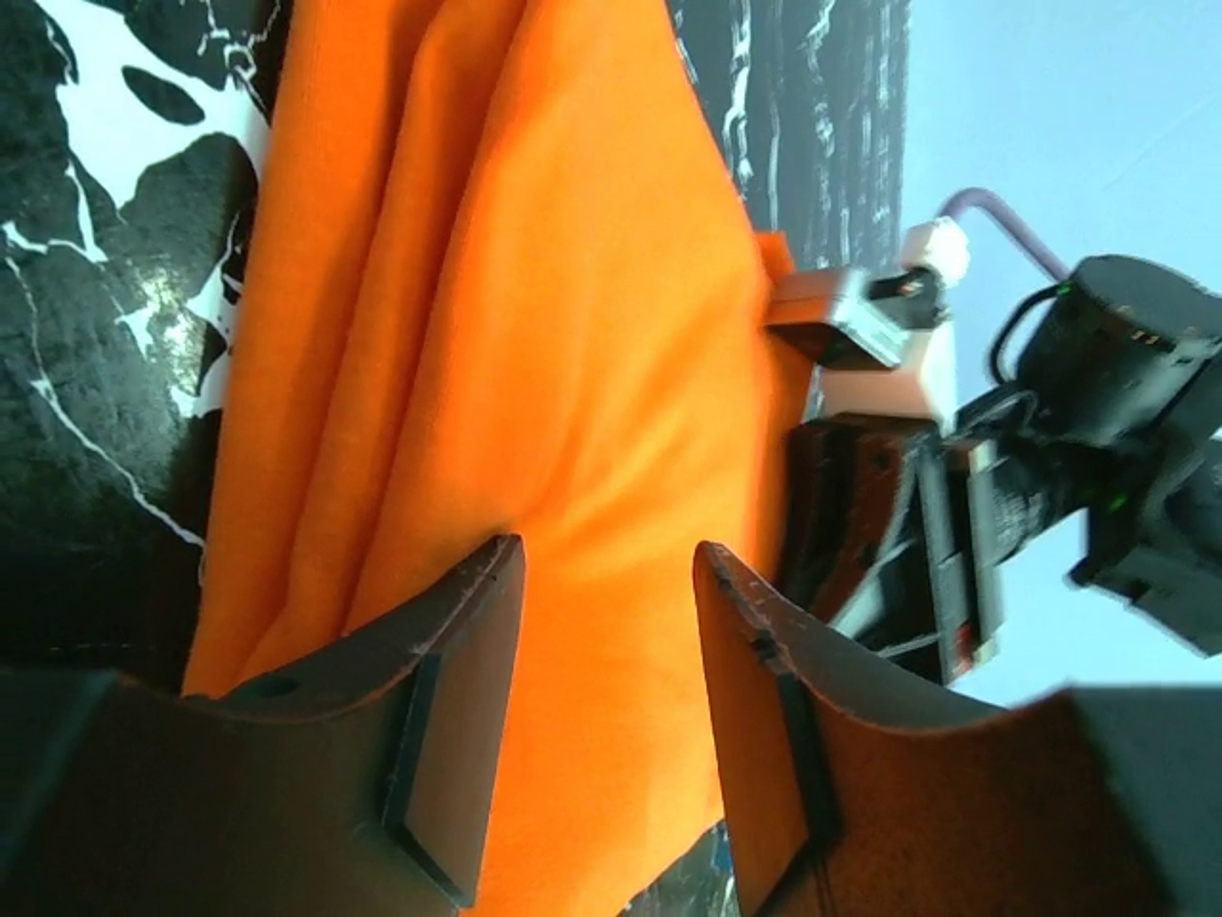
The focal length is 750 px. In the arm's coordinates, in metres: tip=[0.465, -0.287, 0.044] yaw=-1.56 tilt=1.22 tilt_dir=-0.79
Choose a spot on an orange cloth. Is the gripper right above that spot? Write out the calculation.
Orange cloth: pixel (506, 277)
Going straight down, the gripper lands at: (525, 549)
Error right in the image ≈ -0.014 m
Error up in the image ≈ 0.054 m
Image right, in the arm's axes = (cos(yaw), sin(yaw)) = (cos(-1.56), sin(-1.56)) = (0.011, -1.000)
Image up, in the arm's axes = (-sin(yaw), cos(yaw)) = (1.000, 0.011)
Move = error right × image right + error up × image up = -0.014 × (0.011, -1.000) + 0.054 × (1.000, 0.011) = (0.054, 0.015) m
New position = tip + move = (0.465, -0.287) + (0.054, 0.015) = (0.519, -0.272) m
Distance to move = √(0.054² + 0.015²) = 0.056 m
Lined up (within 0.02 m)? 0.056 ≥ 0.02, so no
